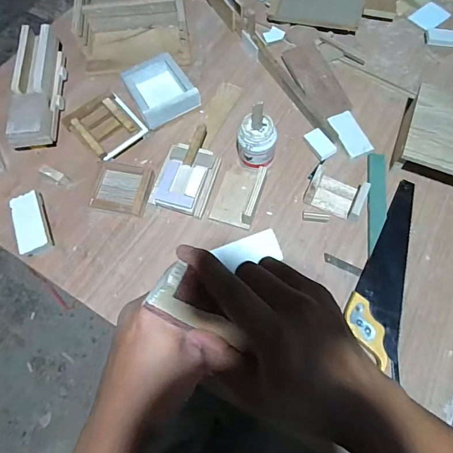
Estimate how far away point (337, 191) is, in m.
0.76
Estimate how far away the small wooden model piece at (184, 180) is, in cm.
78.8
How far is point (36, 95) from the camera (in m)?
0.80
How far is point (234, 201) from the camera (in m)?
0.73
